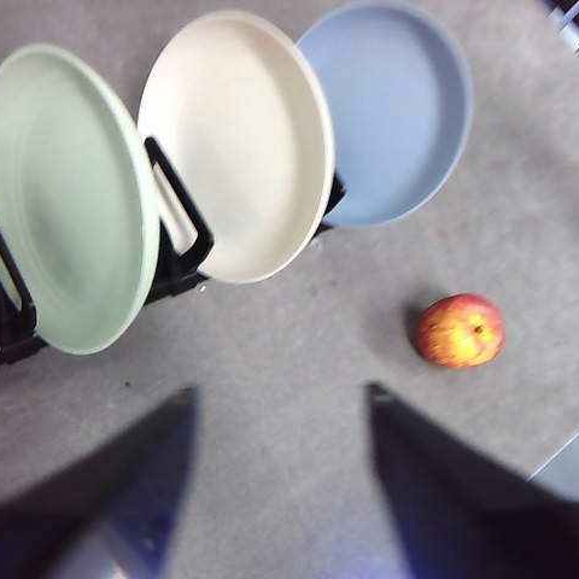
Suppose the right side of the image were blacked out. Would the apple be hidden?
yes
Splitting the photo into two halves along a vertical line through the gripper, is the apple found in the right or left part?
right
